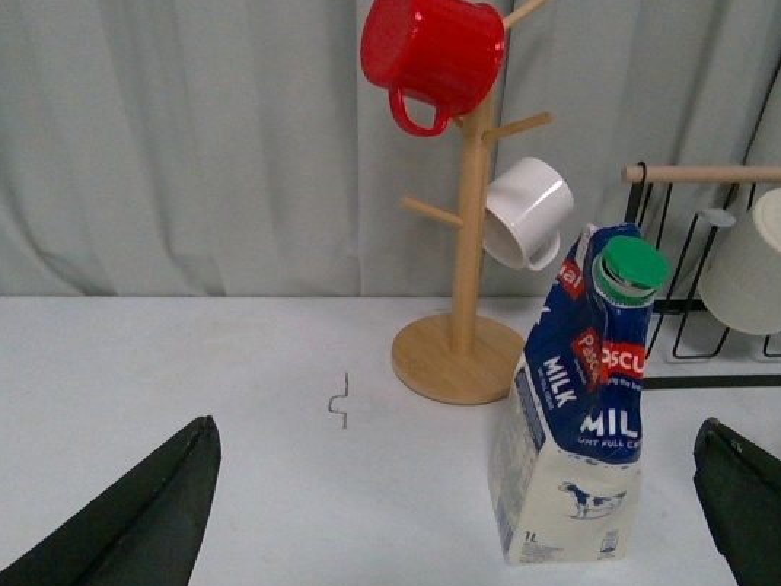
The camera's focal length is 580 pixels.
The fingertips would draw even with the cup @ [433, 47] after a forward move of 0.302 m.
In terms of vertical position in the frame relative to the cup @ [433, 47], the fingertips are further down.
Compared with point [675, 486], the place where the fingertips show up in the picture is higher.
